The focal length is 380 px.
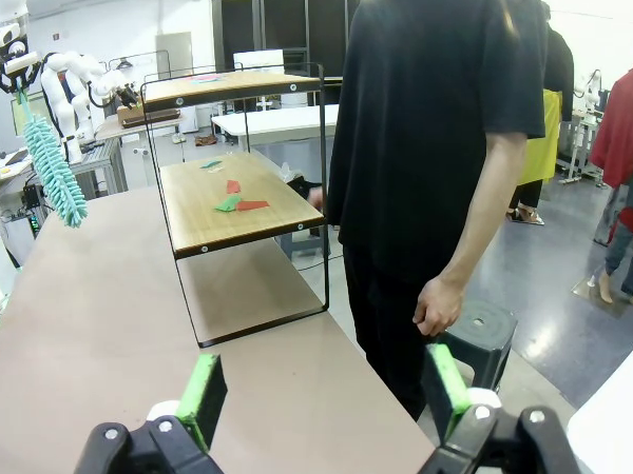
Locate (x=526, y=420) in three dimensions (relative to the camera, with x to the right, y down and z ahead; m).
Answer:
(0.057, 0.049, 0.083)

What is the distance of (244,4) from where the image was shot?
6539 mm

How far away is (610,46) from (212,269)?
216.10 inches

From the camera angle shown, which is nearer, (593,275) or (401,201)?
(401,201)

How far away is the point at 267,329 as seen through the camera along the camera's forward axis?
550 millimetres

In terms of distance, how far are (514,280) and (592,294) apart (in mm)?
522

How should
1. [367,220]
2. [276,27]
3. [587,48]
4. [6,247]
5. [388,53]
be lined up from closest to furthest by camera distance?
1. [388,53]
2. [367,220]
3. [6,247]
4. [587,48]
5. [276,27]

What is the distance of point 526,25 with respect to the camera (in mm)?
425

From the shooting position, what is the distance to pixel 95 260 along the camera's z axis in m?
0.737

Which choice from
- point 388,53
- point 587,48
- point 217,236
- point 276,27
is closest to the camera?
point 217,236

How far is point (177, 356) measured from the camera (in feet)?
1.631

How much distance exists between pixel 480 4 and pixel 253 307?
58.6 cm

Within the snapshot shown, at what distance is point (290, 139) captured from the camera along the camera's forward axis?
1.930 m

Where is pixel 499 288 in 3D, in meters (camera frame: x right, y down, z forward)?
(1.045, 0.285, 1.983)

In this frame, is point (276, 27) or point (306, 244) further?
point (276, 27)

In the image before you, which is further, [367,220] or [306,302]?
[367,220]

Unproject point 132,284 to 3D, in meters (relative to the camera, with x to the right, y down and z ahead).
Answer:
(-0.347, 0.089, 0.655)

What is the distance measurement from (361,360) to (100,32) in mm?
6964

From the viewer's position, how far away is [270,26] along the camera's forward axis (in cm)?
703.8

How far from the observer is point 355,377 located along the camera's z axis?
0.462 m

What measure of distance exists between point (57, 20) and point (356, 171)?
22.419 feet

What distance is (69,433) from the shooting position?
0.360 m

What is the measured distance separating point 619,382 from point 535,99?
423 millimetres
